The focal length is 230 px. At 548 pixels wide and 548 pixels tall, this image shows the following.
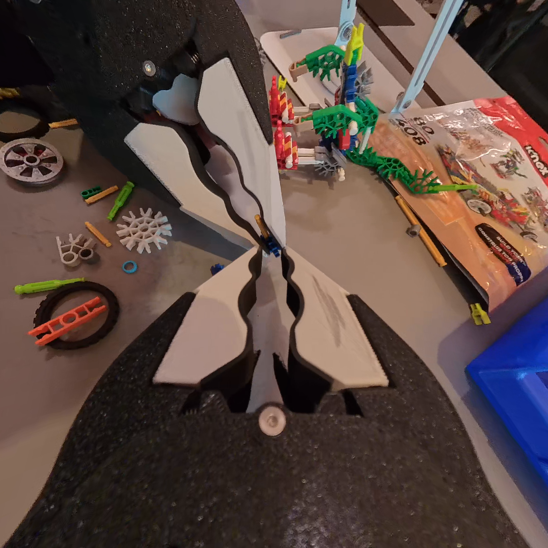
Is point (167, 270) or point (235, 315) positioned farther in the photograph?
point (167, 270)

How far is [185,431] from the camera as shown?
0.162 ft

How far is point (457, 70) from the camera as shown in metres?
0.387

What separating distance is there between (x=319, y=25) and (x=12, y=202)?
452 mm

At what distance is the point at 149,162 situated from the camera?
12.4 centimetres

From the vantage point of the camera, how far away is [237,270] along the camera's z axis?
0.110 meters

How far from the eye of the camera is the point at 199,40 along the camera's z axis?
101mm

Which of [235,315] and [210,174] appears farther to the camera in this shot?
[210,174]

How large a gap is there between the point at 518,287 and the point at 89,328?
370 mm

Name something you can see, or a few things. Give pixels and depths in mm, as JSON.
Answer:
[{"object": "colourful built model", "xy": [335, 118], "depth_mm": 169}, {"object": "gear", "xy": [270, 244], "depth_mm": 156}, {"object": "rod", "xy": [260, 225], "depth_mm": 147}]

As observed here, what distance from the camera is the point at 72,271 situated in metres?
0.163

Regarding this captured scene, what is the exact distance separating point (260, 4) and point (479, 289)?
0.474m

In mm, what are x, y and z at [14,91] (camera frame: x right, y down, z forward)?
(-223, -156, 197)

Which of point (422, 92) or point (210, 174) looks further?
point (422, 92)

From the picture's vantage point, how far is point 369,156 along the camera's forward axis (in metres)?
0.248

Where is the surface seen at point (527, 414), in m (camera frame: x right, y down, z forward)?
(0.164, 0.091, 0.149)

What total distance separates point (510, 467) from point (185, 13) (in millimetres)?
344

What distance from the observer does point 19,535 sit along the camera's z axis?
0.130 feet
